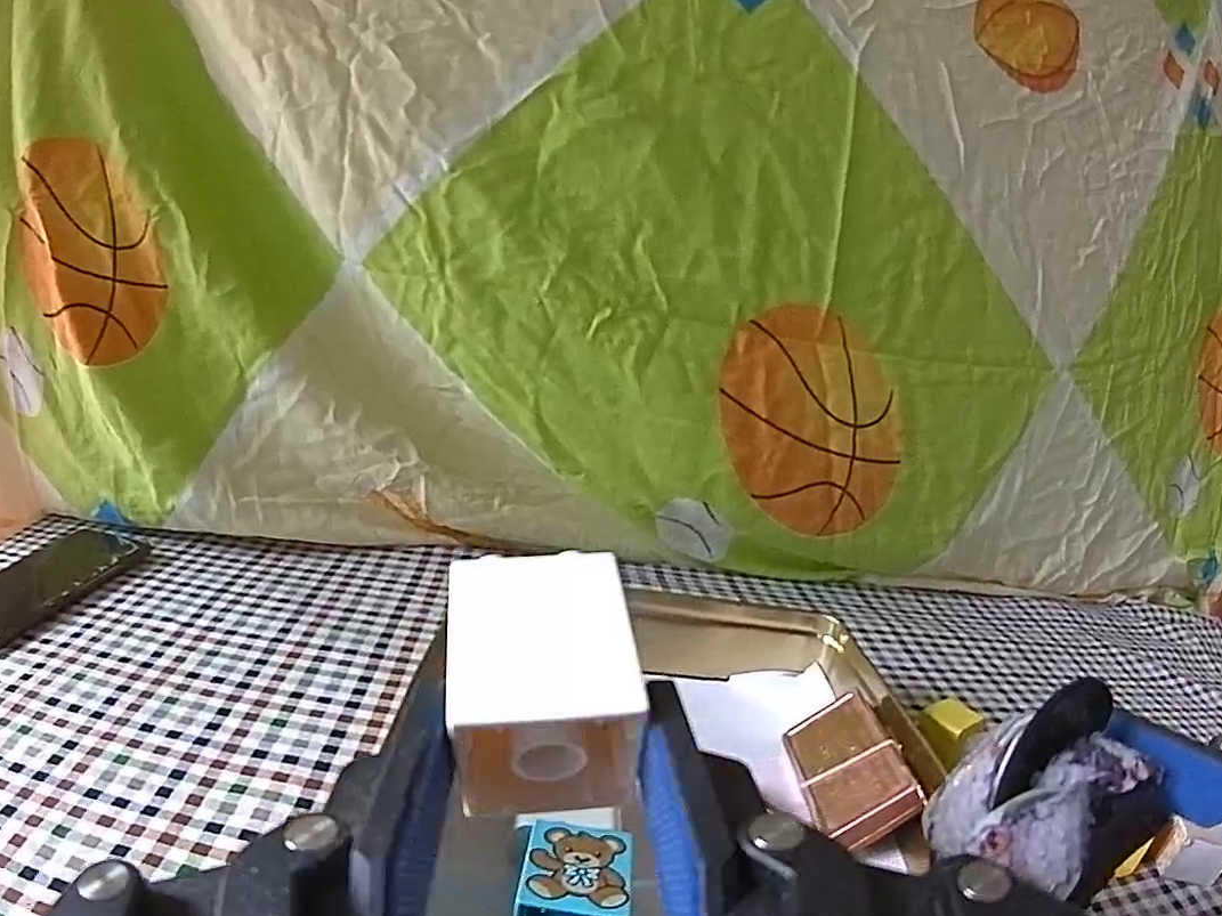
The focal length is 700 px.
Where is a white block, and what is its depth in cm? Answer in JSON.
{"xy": [542, 670], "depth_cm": 11.1}
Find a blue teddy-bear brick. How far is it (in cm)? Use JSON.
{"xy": [571, 898], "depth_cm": 17.0}
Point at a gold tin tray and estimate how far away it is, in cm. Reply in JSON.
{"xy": [747, 618], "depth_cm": 34.8}
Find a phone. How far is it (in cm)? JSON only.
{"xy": [40, 584], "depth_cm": 34.4}
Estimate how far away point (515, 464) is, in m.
0.475
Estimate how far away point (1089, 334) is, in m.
0.447
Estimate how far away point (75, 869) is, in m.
0.177
